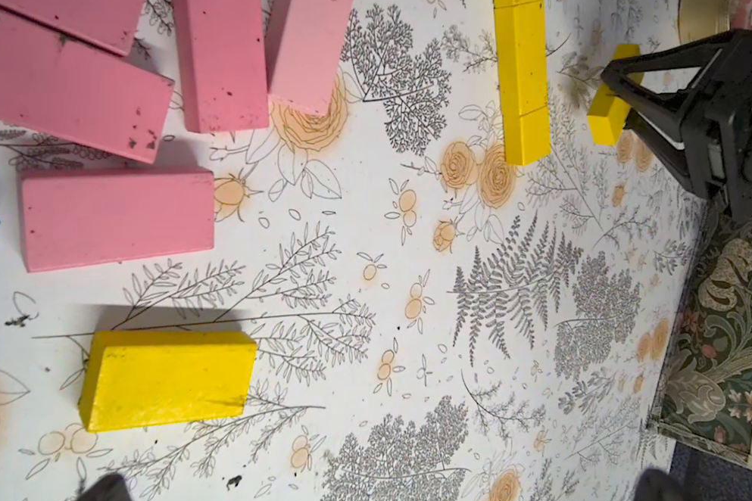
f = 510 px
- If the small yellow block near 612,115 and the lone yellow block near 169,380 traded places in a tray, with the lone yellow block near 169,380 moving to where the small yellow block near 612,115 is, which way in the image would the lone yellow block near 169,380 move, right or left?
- Right.
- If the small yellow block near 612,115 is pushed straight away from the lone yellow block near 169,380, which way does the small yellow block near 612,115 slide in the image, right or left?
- Right.
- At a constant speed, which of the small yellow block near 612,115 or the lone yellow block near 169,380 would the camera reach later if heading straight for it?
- The small yellow block.
